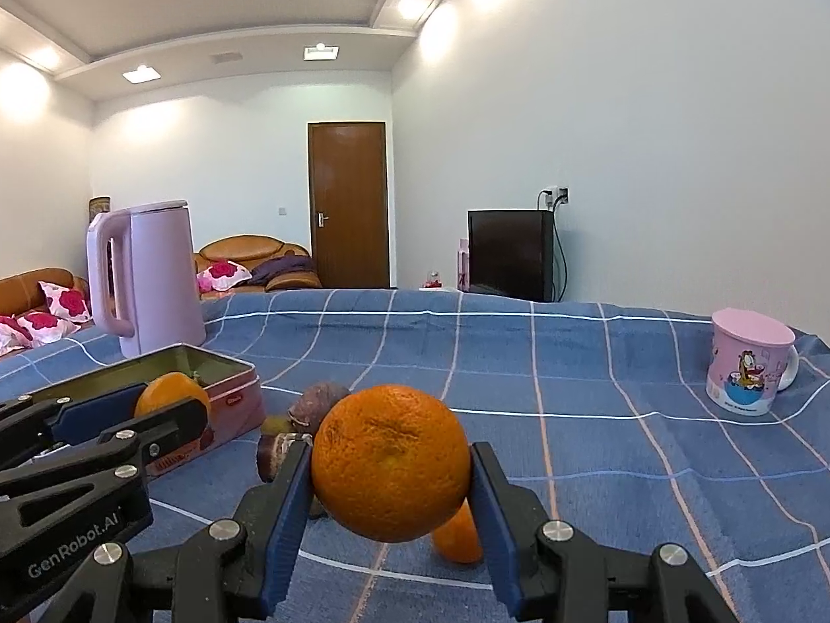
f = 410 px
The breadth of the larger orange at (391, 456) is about 0.042 metres.
